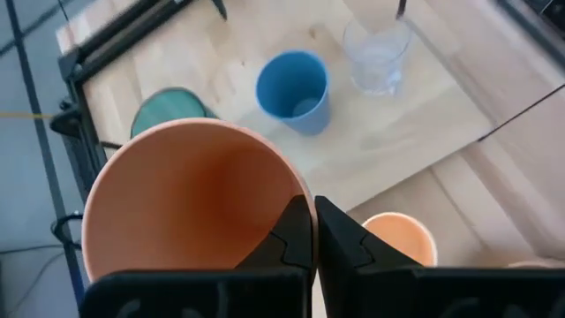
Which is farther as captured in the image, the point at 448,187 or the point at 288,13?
the point at 288,13

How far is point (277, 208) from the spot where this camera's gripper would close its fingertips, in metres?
0.053

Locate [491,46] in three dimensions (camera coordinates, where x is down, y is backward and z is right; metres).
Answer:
(-0.164, -0.399, 0.292)

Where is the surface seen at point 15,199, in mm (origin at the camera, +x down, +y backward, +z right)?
(234, -1787, -1702)

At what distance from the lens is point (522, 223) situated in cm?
34.6

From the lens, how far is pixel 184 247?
0.438 ft

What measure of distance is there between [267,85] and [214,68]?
0.241 meters

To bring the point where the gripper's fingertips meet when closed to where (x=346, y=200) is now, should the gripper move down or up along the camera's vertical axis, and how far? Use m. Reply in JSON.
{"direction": "down", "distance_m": 0.030}

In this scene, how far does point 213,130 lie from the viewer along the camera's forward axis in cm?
10.5

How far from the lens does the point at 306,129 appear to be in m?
0.359

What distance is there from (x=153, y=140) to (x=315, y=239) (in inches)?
2.65

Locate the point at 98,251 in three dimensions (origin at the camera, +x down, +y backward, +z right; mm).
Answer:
(31, -99, -65)

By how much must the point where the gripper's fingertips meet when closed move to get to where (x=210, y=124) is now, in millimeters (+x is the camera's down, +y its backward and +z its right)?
(-32, 12, -35)

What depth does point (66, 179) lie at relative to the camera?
169.8 cm

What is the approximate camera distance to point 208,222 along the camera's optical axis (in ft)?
0.495

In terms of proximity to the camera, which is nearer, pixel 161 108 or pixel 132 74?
pixel 161 108

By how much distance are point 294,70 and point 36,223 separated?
207.5 cm

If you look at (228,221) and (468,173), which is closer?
(228,221)

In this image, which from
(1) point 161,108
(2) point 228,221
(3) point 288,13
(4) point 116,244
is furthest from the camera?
(3) point 288,13

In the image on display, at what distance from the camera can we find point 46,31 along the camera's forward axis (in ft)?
6.920

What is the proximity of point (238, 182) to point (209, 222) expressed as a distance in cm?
2.6

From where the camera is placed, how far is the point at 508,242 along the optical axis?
34.6 centimetres

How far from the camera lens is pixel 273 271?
3.6 centimetres

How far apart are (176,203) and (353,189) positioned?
0.275 metres

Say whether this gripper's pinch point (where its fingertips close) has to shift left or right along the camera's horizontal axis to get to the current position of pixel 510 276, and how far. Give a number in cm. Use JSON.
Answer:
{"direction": "right", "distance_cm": 1.8}

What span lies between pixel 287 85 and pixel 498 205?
0.307 metres

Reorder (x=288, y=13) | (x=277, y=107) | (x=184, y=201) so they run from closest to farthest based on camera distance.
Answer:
1. (x=184, y=201)
2. (x=277, y=107)
3. (x=288, y=13)
